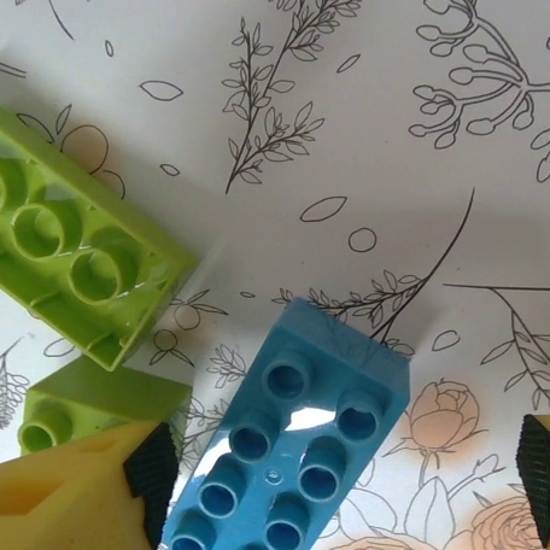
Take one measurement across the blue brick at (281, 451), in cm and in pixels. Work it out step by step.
Actual size: about 3.1 cm
Edges: (223, 418), (350, 490)
Size in the image = sqrt((350 - 223)^2 + (490 - 418)^2) = 146 px
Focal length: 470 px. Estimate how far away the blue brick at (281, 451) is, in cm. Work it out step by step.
Distance from the camera = focal length * actual size / size in the image = 470 * 3.1 / 146 = 10.0 cm
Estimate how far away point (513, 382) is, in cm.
10.9
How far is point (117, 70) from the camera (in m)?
0.106
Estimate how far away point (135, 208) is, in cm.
11.2
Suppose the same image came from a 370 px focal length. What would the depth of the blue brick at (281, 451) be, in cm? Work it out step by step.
Distance from the camera = focal length * actual size / size in the image = 370 * 3.1 / 146 = 7.9 cm
